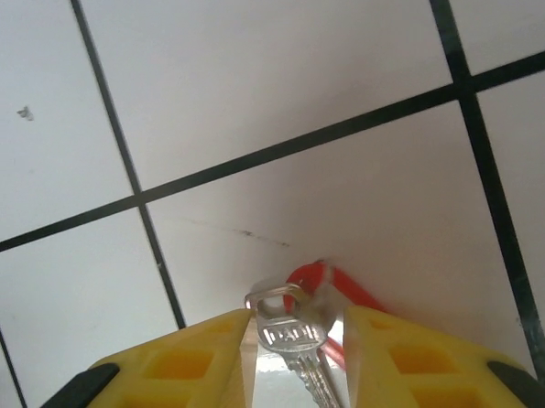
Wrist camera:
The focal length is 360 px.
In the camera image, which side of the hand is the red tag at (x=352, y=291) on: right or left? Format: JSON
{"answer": "right"}
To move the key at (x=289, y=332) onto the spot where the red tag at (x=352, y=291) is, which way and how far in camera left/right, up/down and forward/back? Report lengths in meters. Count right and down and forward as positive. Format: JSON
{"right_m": 0.017, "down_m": -0.013, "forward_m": -0.006}
